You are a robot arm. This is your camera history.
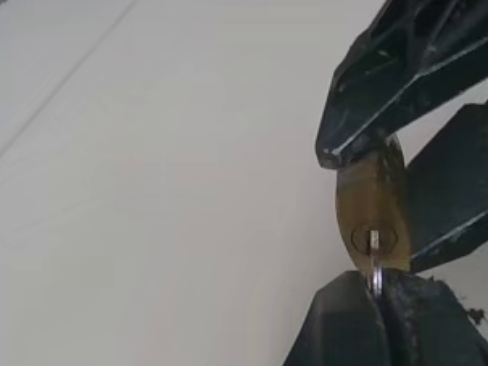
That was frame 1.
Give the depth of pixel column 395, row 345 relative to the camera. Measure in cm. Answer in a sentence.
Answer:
Relative to the camera, pixel column 395, row 345 sits at a depth of 7.2 centimetres.
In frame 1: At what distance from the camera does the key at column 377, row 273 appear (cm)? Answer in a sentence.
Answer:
Seen from the camera, the key at column 377, row 273 lies at a depth of 9.3 centimetres.
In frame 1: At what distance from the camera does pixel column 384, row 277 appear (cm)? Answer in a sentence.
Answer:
Relative to the camera, pixel column 384, row 277 sits at a depth of 8.9 centimetres.
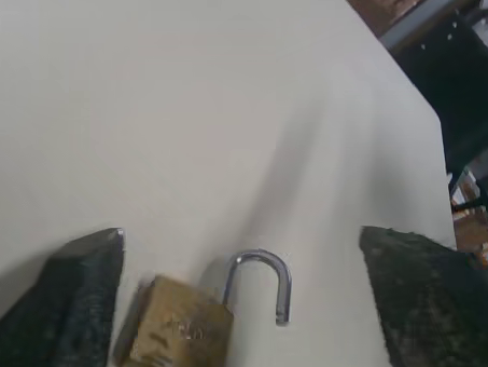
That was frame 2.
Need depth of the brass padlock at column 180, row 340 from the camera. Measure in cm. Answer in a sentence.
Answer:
The range from the camera to the brass padlock at column 180, row 340 is 10.6 centimetres.
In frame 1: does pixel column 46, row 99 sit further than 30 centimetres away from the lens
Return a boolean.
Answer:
True
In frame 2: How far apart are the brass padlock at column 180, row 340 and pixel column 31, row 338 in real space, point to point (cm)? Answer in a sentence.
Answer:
In the real scene, the brass padlock at column 180, row 340 and pixel column 31, row 338 are separated by 5.1 centimetres, point to point.
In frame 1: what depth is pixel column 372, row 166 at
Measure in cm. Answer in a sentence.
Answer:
Pixel column 372, row 166 is at a depth of 10.2 centimetres.
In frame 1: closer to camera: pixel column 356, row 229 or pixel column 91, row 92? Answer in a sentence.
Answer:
Of the two, pixel column 356, row 229 and pixel column 91, row 92, the one nearest the camera is pixel column 356, row 229.
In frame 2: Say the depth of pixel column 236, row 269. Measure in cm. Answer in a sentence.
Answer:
The photo places pixel column 236, row 269 at a depth of 14.4 centimetres.
